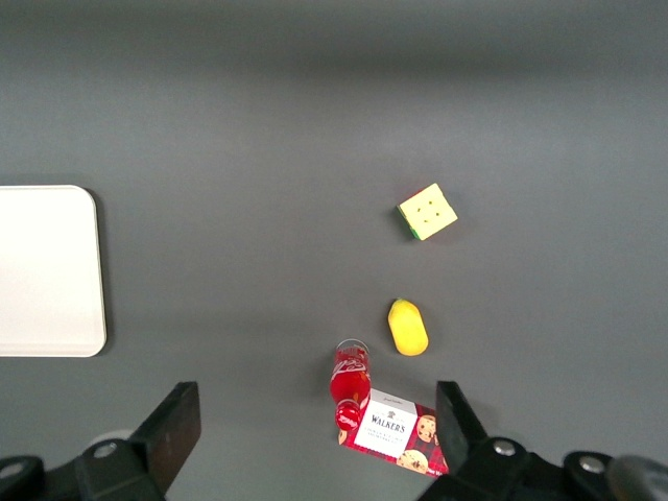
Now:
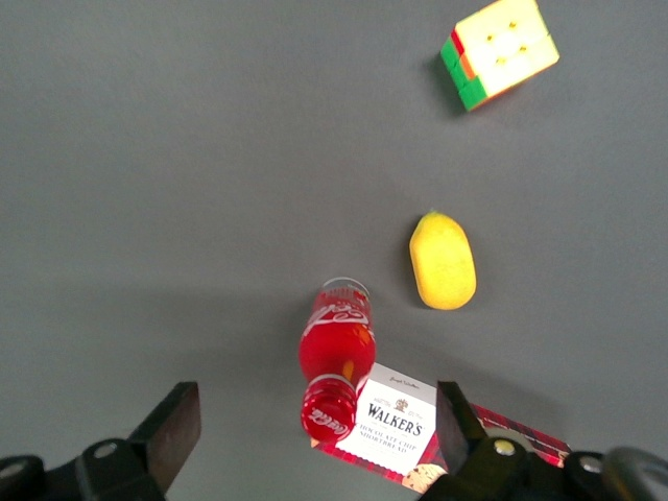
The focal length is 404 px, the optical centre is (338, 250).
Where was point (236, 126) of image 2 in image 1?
[280, 255]
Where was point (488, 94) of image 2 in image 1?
[421, 239]
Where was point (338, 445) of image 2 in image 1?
[355, 442]
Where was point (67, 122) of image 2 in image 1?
[180, 259]
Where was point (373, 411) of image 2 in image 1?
[374, 419]
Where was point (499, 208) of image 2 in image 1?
[440, 291]
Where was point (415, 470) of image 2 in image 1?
[403, 454]
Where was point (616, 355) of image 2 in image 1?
[523, 373]
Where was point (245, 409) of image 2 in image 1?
[296, 424]
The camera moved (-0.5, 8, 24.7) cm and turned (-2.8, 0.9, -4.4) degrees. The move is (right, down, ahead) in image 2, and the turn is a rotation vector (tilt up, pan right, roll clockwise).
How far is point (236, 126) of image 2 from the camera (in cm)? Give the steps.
In image 1: (280, 255)
Lens distortion: small
Without the rotation = (280, 255) rotated by (2.8, -0.9, 4.4) degrees = (274, 231)
Disparity in y = 231 − 126 = 105 px
Pixels from centre = 231 − 250 = -19 px
Depth = (focal length × move down − pixels from centre × move ahead) / disparity = (404 × 8 − (-19) × 24.7) / 105 = (3232 − (-469.3)) / 105 = 3701.3 / 105 = 35.3 cm
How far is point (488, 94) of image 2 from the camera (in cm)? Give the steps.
In image 1: (421, 239)
Lens distortion: small
Without the rotation = (421, 239) rotated by (2.8, -0.9, 4.4) degrees = (416, 225)
Disparity in y = 225 − 94 = 131 px
Pixels from centre = 225 − 250 = -25 px
Depth = (focal length × move down − pixels from centre × move ahead) / disparity = (404 × 8 − (-25) × 24.7) / 131 = (3232 − (-617.5)) / 131 = 3849.5 / 131 = 29.4 cm
